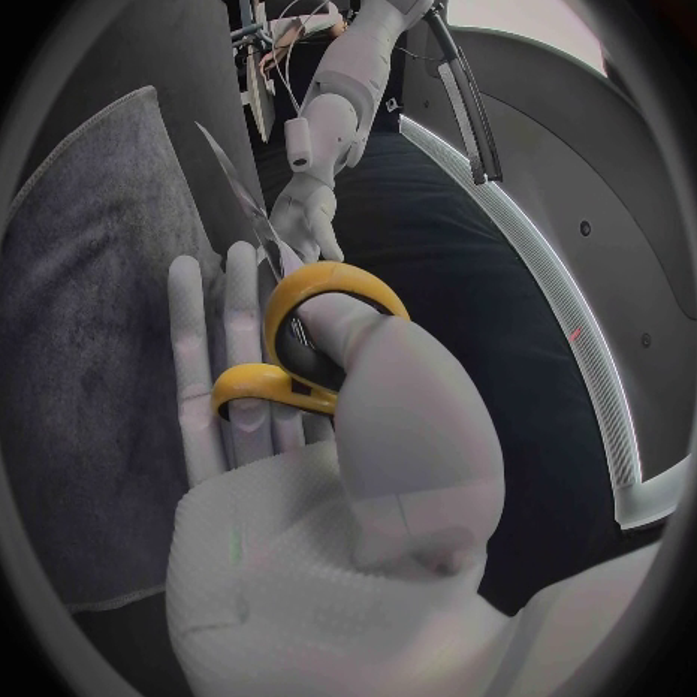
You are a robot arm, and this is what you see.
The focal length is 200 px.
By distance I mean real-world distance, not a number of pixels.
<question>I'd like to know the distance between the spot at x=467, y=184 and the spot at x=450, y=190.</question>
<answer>Approx. 0.18 meters.</answer>
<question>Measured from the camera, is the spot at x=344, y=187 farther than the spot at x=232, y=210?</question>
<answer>Yes.</answer>
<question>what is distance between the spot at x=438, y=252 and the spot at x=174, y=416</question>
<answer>Approx. 1.31 meters.</answer>
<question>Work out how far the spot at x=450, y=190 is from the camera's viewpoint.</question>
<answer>Approx. 1.46 meters.</answer>
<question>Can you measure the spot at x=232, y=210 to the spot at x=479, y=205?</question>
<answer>Approx. 1.89 meters.</answer>
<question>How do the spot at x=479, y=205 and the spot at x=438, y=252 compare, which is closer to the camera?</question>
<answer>The spot at x=438, y=252.</answer>
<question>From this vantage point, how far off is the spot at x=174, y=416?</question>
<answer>Approx. 0.13 meters.</answer>
